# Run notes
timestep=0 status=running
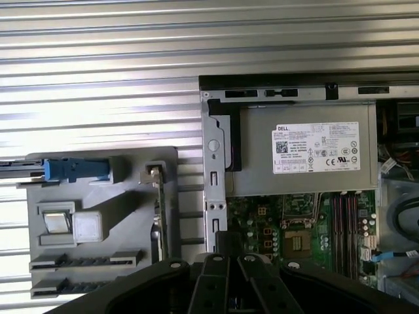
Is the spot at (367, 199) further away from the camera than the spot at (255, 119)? Yes
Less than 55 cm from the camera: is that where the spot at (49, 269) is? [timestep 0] Yes
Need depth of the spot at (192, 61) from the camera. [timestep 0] That's 37.6 cm.
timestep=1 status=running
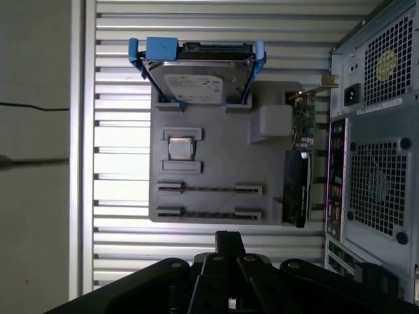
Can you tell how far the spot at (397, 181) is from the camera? Roughly 22.9 cm.
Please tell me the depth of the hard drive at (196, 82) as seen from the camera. 27.3 cm.
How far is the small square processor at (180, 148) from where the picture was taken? That's 36.3 cm.
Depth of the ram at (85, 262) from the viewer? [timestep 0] Depth: 35.9 cm.
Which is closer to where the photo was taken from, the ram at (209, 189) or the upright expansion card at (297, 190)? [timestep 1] I'd say the upright expansion card.
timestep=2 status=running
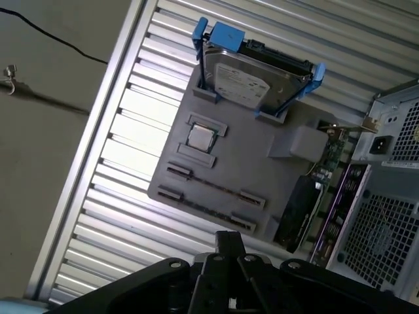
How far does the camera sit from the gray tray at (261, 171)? Close to 36.8 cm.
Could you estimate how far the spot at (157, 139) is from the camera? Close to 37.6 cm.
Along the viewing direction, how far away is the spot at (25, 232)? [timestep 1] Somewhere near 122.2 cm.
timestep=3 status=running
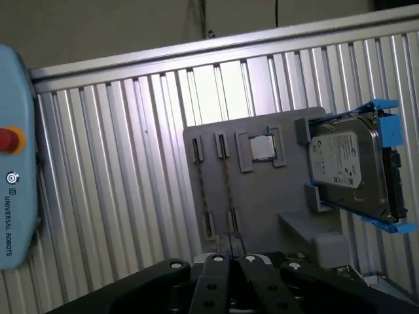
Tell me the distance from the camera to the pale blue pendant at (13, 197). Roughly 33.5 cm.
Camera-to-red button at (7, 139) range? About 31.5 cm from the camera.
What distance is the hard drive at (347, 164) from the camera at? Approximately 27.0 cm.
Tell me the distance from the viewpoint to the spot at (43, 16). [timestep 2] I'd estimate 106.9 cm.
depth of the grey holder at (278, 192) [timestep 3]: 36.9 cm or so.
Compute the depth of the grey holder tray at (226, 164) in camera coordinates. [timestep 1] 37.0 cm or so.
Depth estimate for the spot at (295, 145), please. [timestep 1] The depth is 32.3 cm.
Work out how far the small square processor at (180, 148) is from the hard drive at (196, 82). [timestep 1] Approximately 11.4 cm.
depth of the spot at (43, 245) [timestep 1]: Around 122.1 cm.
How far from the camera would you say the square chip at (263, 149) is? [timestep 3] About 35.9 cm.
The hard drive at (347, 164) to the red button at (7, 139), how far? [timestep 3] The distance is about 39.6 cm.
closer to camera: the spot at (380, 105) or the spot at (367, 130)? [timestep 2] The closer one is the spot at (367, 130).
